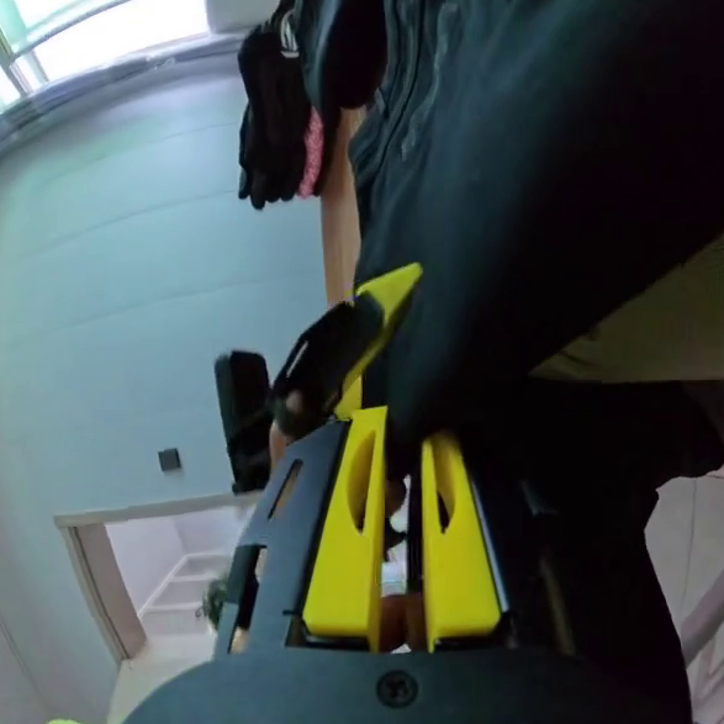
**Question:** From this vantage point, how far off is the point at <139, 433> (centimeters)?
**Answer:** Roughly 160.6 centimeters from the viewpoint.

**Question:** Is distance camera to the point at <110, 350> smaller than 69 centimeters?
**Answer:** no

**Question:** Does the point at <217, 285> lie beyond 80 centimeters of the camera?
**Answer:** yes

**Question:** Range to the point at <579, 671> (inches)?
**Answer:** Maybe 1.3 inches.

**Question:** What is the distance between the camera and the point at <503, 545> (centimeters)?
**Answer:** It's about 6.3 centimeters away.

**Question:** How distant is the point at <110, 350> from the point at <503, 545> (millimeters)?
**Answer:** Just about 2110 millimeters.

